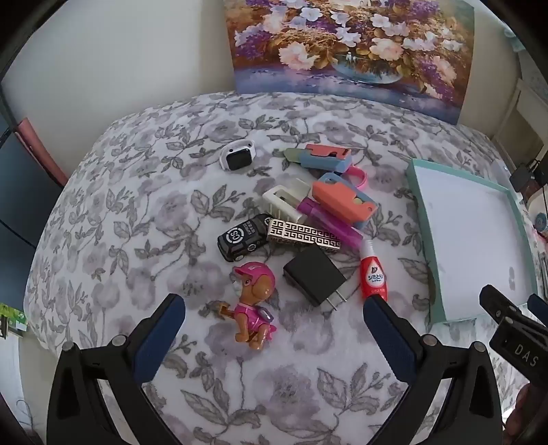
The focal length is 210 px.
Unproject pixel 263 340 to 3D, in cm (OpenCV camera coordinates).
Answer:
(-0.9, 10.0, 18.1)

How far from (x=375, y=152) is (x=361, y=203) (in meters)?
0.16

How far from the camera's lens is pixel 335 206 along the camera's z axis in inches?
8.28

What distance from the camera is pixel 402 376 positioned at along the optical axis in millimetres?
56

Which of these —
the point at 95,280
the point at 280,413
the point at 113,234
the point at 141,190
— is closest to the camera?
the point at 280,413

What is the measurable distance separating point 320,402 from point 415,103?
24.08 inches

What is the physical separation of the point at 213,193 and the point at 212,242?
77mm

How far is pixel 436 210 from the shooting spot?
24.1 centimetres

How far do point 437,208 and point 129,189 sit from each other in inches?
20.51

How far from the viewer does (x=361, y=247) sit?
219 mm

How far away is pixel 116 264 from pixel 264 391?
266mm

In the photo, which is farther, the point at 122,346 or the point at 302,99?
the point at 302,99

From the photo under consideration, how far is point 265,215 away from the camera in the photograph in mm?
246

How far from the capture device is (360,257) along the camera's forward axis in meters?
0.22

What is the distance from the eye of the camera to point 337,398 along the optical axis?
158 mm

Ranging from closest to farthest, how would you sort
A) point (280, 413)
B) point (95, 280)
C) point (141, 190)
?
point (280, 413) → point (95, 280) → point (141, 190)

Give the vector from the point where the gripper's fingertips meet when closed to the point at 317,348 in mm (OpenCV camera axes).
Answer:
(45, 80, 56)

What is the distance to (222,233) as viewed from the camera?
0.844 ft

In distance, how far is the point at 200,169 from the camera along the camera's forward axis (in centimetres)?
31.5

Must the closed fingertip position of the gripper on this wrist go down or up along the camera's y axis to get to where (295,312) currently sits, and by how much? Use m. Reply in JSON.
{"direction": "down", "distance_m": 0.045}

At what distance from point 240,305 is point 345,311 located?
4.25 inches

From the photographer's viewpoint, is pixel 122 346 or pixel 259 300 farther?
pixel 259 300

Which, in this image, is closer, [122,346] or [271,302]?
[122,346]

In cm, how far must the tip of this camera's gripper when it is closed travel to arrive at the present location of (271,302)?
9.0

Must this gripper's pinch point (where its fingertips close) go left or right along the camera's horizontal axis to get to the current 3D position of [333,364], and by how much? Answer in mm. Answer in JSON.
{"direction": "right", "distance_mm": 61}

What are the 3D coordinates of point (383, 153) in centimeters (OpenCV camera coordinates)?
(18.4, -13.8, 30.0)

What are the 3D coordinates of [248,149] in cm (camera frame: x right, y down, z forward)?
(-3.5, -12.4, 28.6)
